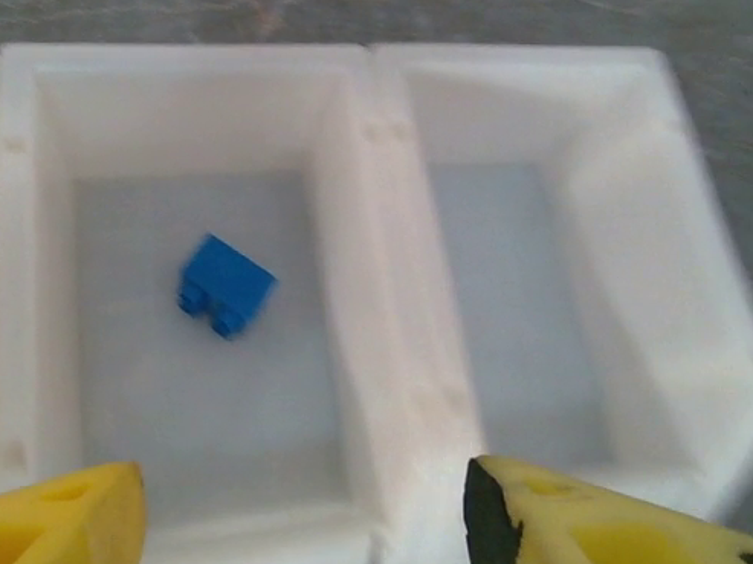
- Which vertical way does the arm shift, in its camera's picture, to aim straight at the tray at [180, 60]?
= up
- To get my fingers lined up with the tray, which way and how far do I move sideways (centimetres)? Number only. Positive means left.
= 4.0
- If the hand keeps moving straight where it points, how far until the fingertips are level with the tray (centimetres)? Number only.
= 13.6
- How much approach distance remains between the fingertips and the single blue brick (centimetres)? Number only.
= 12.4
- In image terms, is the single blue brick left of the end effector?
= yep
